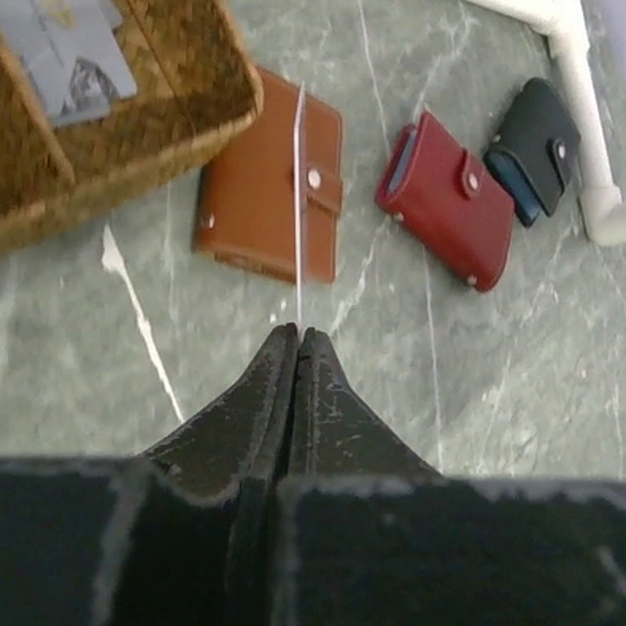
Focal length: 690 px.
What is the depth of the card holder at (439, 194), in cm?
47.7
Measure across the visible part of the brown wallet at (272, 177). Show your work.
True size ≈ 10.7 cm
Opposite edges: (262, 274), (284, 80)
Size in pixels = √((284 - 262)² + (274 - 80)²) = 195 px
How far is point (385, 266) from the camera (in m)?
0.42
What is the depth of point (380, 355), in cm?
40.6
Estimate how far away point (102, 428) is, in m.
0.29
